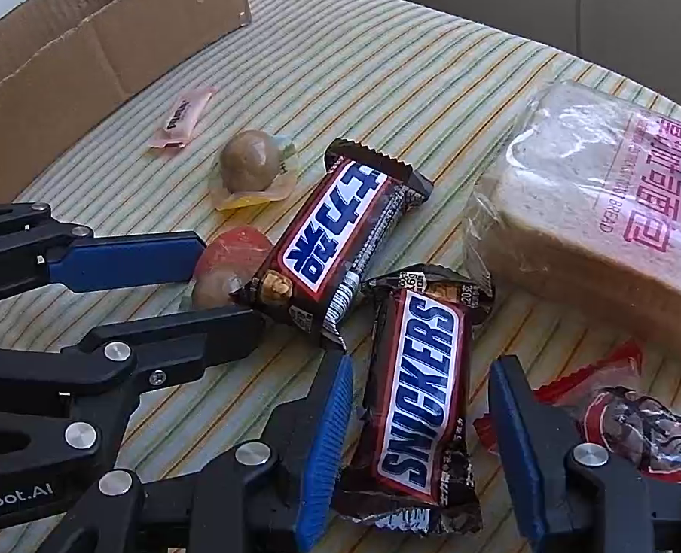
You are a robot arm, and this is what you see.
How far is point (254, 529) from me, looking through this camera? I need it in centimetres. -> 6.8 centimetres
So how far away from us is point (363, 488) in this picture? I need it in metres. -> 0.104 metres
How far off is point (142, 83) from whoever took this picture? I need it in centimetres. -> 24.1 centimetres
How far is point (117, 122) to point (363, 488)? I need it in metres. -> 0.231 metres
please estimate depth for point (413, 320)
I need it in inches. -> 4.9 inches
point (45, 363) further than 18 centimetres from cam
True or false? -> False
